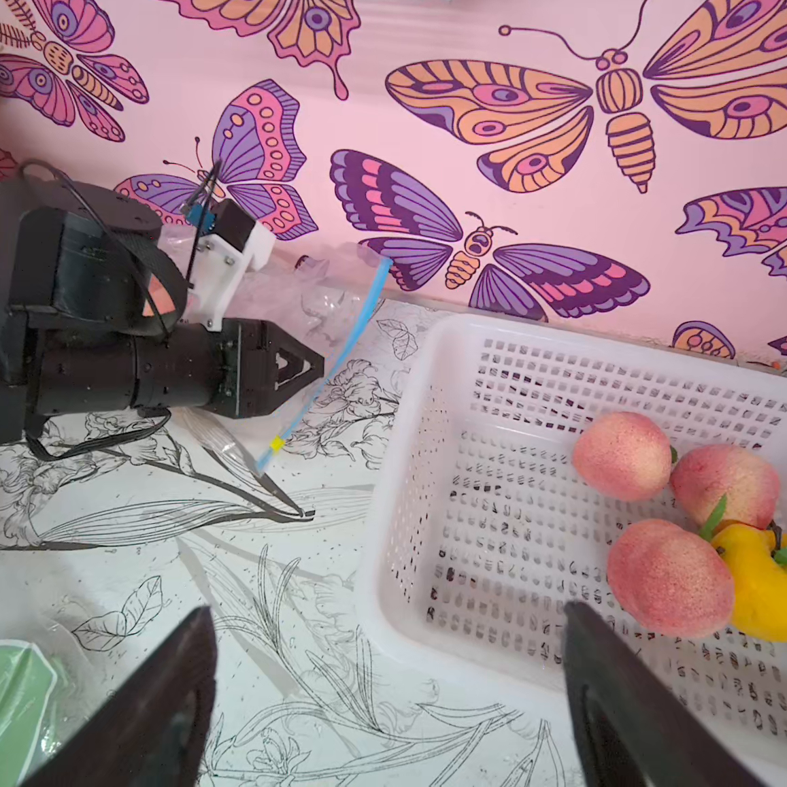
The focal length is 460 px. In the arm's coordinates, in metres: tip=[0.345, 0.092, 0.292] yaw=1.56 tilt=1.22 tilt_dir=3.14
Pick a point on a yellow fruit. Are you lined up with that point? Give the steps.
Yellow fruit: at (772, 591)
Where the gripper would land, going straight down: (393, 769)
Gap right in the image ~ 0.251 m
Gap up in the image ~ 0.084 m
Image right, in the arm's axes = (cos(yaw), sin(yaw)) = (cos(1.56), sin(1.56)) = (0.011, 1.000)
Image up, in the arm's axes = (-sin(yaw), cos(yaw)) = (-1.000, 0.011)
Move = gap right * image right + gap up * image up = 0.251 * (0.011, 1.000) + 0.084 * (-1.000, 0.011) = (-0.081, 0.252) m
Goal = tip + move = (0.345, 0.092) + (-0.081, 0.252) = (0.264, 0.344) m
Length of the move = sqrt((-0.081)**2 + 0.252**2) = 0.265 m
Lined up (within 0.02 m)? 0.265 >= 0.02, so no
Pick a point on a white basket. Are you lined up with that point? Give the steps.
White basket: at (425, 465)
Where the gripper would land, going straight down: (393, 769)
Gap right in the image ~ 0.025 m
Gap up in the image ~ 0.174 m
Image right, in the arm's axes = (cos(yaw), sin(yaw)) = (cos(1.56), sin(1.56)) = (0.011, 1.000)
Image up, in the arm's axes = (-sin(yaw), cos(yaw)) = (-1.000, 0.011)
Move = gap right * image right + gap up * image up = 0.025 * (0.011, 1.000) + 0.174 * (-1.000, 0.011) = (-0.174, 0.027) m
Goal = tip + move = (0.345, 0.092) + (-0.174, 0.027) = (0.171, 0.119) m
Length of the move = sqrt((-0.174)**2 + 0.027**2) = 0.176 m
Lined up (within 0.02 m)? 0.176 >= 0.02, so no
